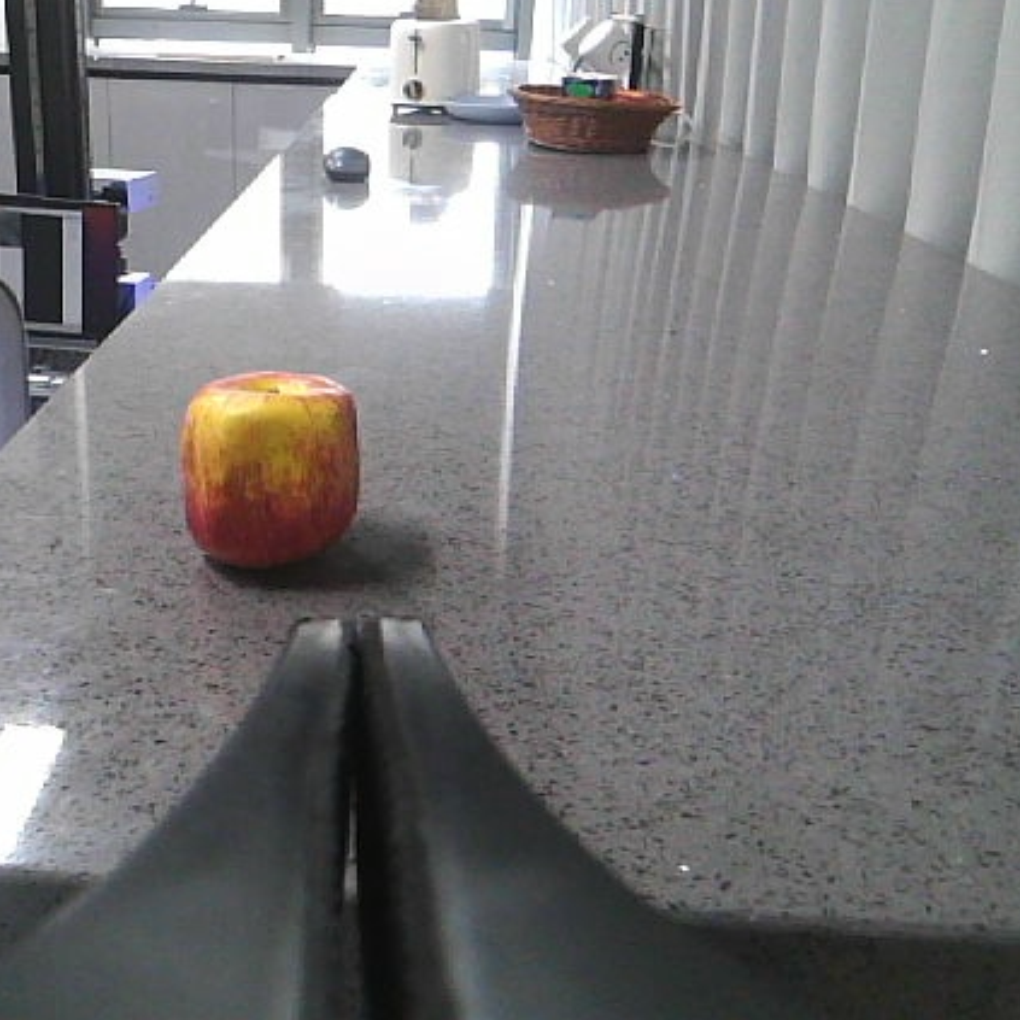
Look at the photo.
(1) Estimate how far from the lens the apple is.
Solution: 42 centimeters
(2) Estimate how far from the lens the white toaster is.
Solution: 217 centimeters
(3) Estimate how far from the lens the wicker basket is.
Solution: 167 centimeters
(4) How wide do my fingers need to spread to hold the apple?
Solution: 6 centimeters
